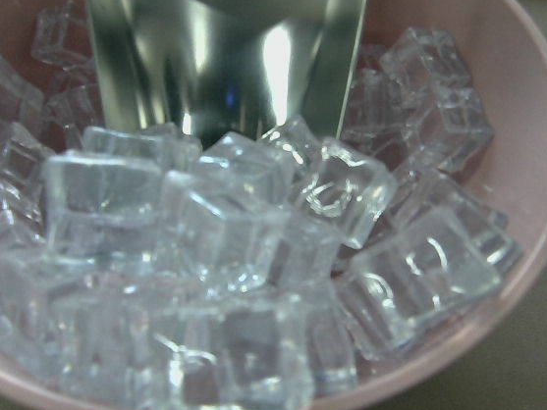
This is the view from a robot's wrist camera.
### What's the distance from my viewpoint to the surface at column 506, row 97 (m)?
0.154 m

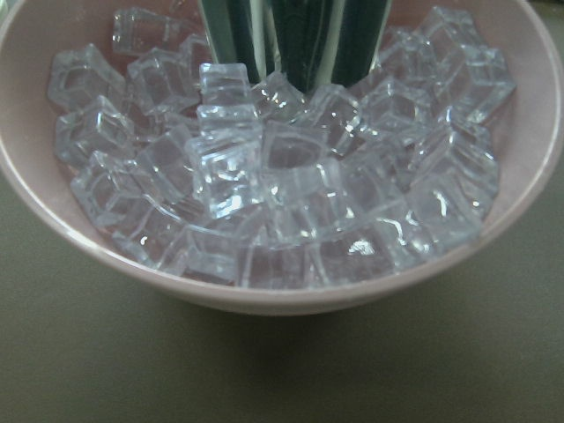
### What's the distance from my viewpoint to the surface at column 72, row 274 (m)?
0.200 m

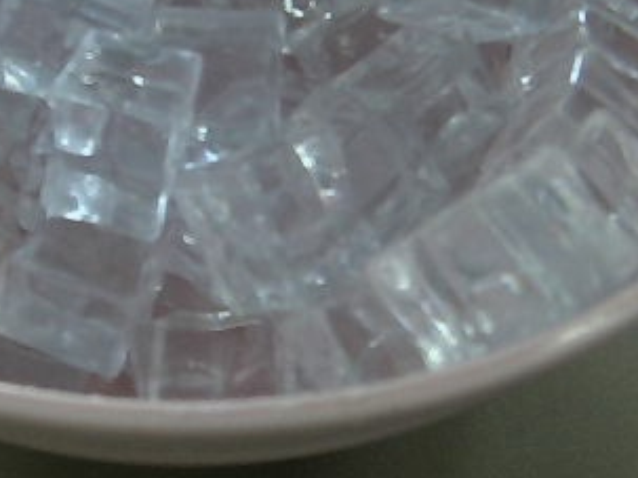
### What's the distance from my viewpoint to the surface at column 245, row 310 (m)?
0.152 m

